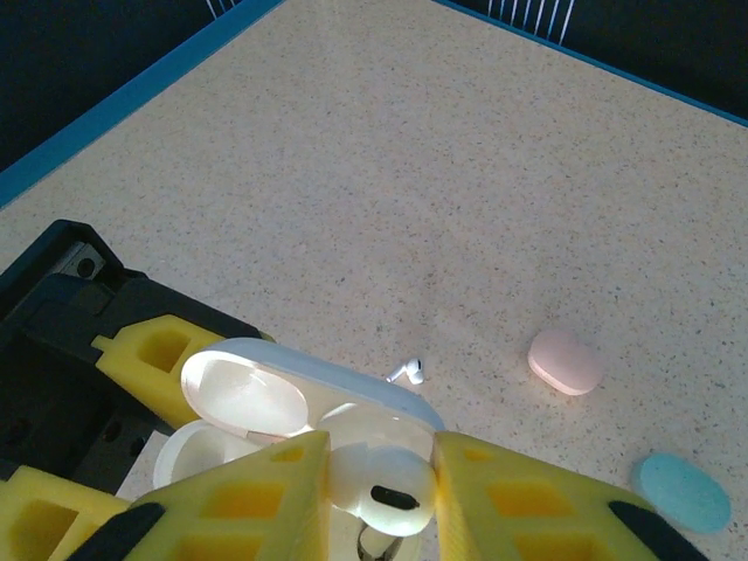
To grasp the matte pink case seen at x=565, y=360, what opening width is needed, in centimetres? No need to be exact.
6
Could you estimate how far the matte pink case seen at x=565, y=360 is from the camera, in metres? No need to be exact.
0.37
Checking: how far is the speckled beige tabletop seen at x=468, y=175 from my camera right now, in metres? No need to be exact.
0.49
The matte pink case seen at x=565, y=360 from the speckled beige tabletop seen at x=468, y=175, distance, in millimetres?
225
